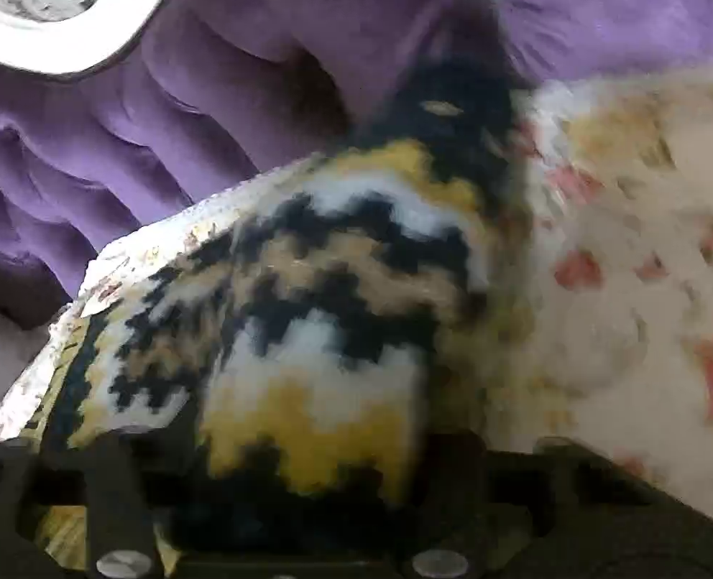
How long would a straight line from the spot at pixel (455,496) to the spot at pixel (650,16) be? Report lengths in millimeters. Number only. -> 175
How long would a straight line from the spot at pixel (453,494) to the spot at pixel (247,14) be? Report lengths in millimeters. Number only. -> 251
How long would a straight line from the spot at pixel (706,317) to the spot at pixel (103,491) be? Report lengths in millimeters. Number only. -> 121
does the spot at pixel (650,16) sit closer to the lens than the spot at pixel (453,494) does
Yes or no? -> no
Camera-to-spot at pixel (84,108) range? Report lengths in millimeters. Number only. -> 404
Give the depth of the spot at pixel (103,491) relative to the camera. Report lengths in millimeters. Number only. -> 69
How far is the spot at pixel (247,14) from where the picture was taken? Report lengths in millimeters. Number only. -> 245
